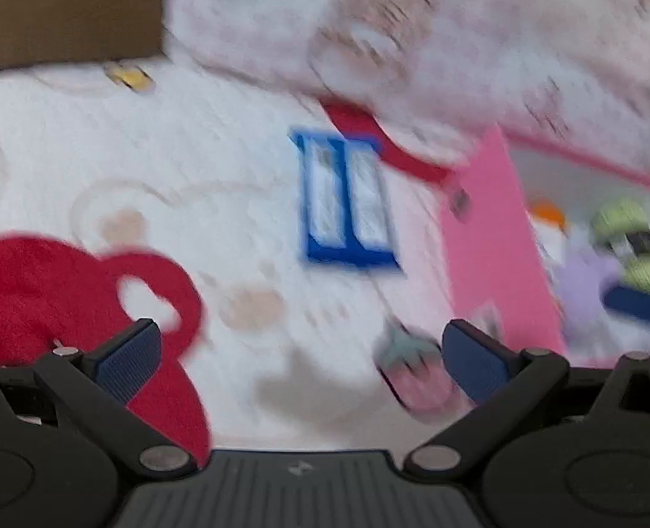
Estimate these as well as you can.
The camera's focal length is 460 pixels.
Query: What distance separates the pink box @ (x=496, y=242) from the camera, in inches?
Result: 13.1 in
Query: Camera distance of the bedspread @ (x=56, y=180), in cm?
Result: 29.4 cm
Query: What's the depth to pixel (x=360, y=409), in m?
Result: 0.312 m
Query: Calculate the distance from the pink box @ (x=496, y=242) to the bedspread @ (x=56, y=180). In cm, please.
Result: 33.0 cm
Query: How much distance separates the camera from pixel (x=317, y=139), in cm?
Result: 37.3 cm
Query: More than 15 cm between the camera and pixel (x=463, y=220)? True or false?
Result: true
